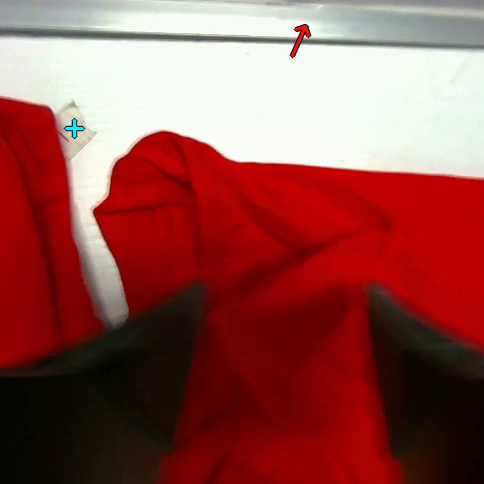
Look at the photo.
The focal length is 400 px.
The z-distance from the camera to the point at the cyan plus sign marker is 8.2 inches.
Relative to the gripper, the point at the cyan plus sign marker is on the left.
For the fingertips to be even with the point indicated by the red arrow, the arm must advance 6.9 inches.
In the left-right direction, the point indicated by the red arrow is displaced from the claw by 0.4 inches to the right.
